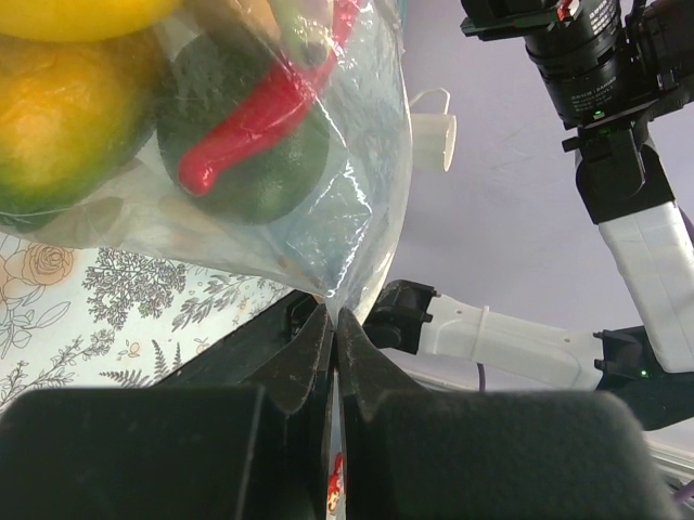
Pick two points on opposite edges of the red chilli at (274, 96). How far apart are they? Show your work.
Physical span ≈ 1.7 cm
Edge pixels: (260, 82), (300, 122)
Span in pixels = √((300 − 260)² + (122 − 82)²) = 57 px
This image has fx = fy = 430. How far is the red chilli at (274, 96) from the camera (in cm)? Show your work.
Depth = focal length × physical span / span in pixels = 430 × 1.7 / 57 = 12.8 cm
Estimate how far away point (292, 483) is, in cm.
5.3
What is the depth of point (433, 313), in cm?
50.9
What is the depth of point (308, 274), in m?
0.14
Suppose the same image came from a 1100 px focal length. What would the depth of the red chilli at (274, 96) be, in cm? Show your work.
Depth = focal length × physical span / span in pixels = 1100 × 1.7 / 57 = 32.8 cm
